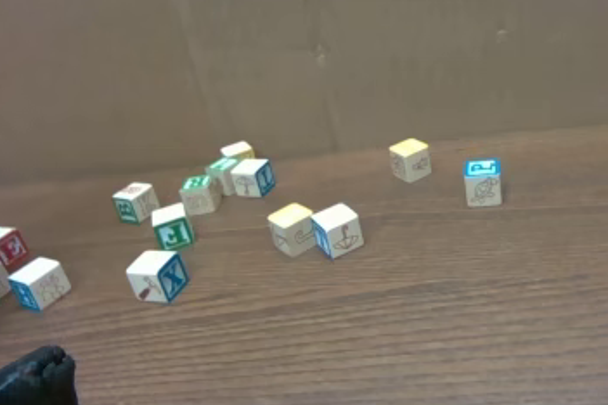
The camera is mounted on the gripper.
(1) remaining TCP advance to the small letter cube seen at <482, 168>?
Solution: about 369 millimetres
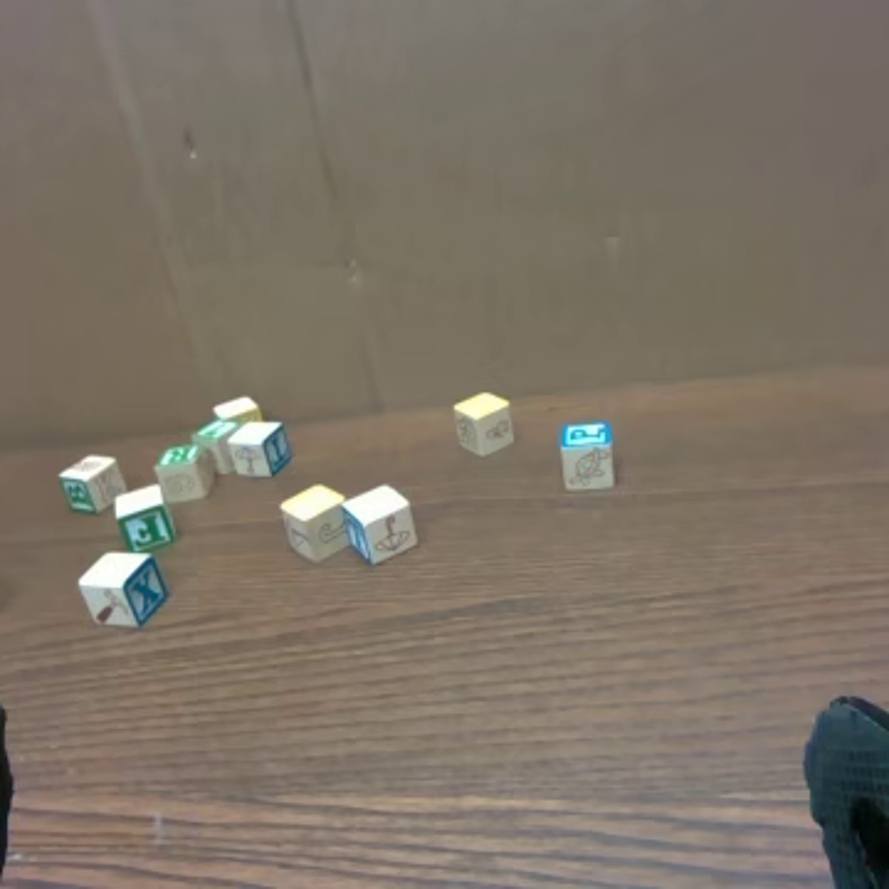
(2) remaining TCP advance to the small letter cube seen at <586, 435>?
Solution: about 369 millimetres
